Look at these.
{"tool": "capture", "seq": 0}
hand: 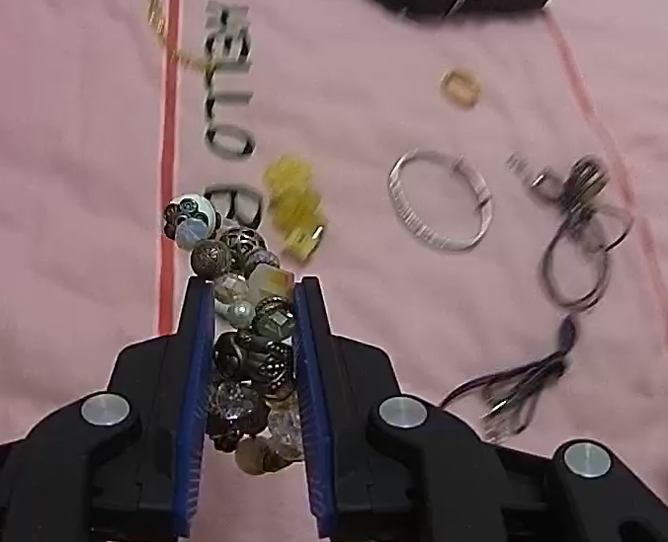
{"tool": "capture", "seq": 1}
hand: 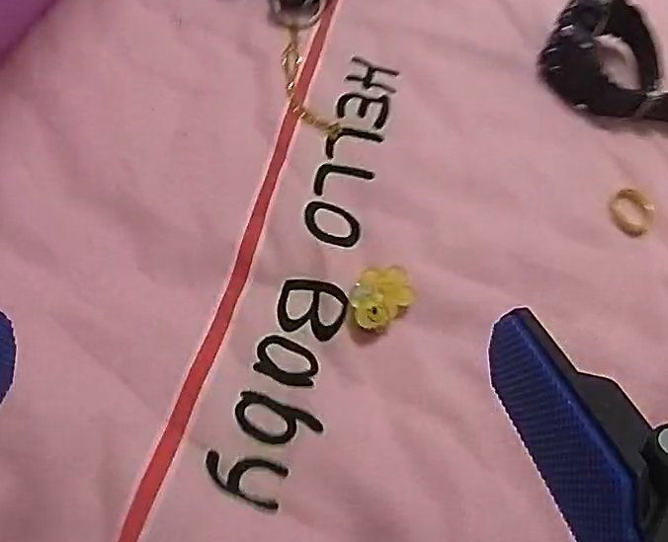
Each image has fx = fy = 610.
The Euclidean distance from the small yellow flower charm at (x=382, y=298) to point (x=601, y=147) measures fourteen centimetres.
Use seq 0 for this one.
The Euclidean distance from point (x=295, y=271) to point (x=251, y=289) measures eleven centimetres.
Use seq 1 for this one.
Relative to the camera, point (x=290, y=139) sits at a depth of twenty-four centimetres.
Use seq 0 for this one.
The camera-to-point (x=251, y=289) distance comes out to thirteen centimetres.
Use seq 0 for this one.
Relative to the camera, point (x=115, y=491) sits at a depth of seven centimetres.
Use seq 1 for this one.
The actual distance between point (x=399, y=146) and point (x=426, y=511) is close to fourteen centimetres.
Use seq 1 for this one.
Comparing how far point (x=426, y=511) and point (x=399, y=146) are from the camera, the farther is point (x=399, y=146).
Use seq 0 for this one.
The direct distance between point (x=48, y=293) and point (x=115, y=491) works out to sixteen centimetres.
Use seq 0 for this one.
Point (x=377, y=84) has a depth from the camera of thirty centimetres.
